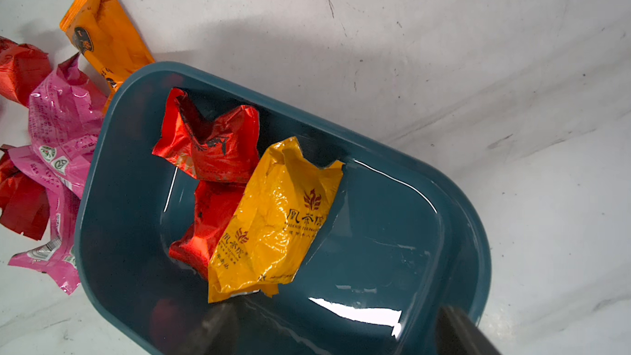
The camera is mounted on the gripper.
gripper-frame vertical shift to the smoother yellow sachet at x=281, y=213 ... down by 2 cm
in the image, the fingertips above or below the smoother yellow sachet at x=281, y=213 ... below
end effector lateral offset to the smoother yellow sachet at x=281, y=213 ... left by 3 cm
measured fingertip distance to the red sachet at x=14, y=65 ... 35 cm
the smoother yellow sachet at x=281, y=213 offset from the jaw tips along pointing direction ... 8 cm
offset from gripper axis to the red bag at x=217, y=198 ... left by 9 cm / down by 4 cm
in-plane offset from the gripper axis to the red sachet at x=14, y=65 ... left by 28 cm / up by 3 cm
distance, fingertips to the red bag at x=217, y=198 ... 15 cm
